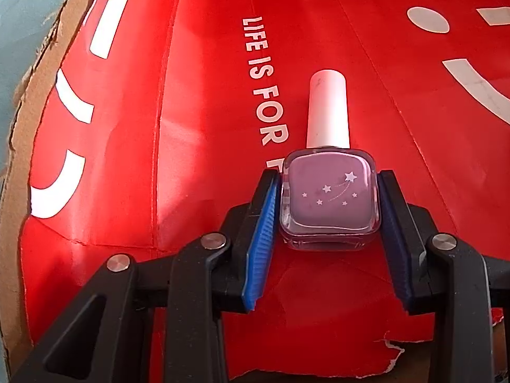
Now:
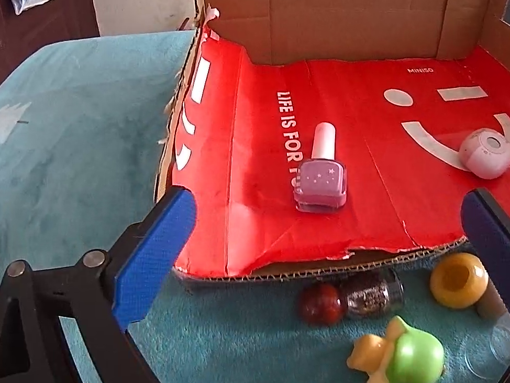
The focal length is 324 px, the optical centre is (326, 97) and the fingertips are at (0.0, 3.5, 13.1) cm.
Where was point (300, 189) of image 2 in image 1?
[293, 216]
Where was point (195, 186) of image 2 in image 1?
[92, 232]
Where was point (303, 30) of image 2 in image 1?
out of view
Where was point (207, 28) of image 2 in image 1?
out of view
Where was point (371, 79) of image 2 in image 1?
out of view
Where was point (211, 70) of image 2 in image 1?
out of view
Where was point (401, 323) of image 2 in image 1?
out of view
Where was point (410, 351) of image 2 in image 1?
out of view
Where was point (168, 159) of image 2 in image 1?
[18, 204]
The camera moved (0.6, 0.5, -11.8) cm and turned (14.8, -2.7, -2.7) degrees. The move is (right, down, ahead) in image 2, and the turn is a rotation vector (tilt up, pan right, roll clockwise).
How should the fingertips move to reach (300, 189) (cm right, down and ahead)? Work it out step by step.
Same point in image 1: (293, 216)
Lens distortion: small
With the camera's turn undone = (293, 216) rotated by (-14.8, 2.7, 2.7) degrees = (296, 321)
Disparity in y = 321 − 189 = 132 px
Pixels from centre = 321 − 97 = 224 px
Depth = (focal length × move down − pixels from centre × move ahead) / disparity = (324 × 0.5 − 224 × (-11.8)) / 132 = (162 − (-2643.2)) / 132 = 2805.2 / 132 = 21.3 cm
Right of the camera ≈ -1.7 cm
Down from the camera ≈ 6.2 cm
From the fingertips = (right, down, depth) − fingertips = (-1.7, 6.2, 21.3) − (0.0, 3.5, 13.1) = (-1.7, 2.7, 8.2) cm
Between the fingers? no
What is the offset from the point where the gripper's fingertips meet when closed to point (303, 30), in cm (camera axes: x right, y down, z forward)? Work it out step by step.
Same point in image 1: out of view, so can't triangulate
Depth by eye ≈ 35.4 cm
Right of the camera ≈ -2.5 cm
Down from the camera ≈ -7.5 cm
From the fingertips = (right, down, depth) − fingertips = (-2.5, -7.5, 35.4) − (0.0, 3.5, 13.1) = (-2.5, -11.0, 22.3) cm
Between the fingers? no
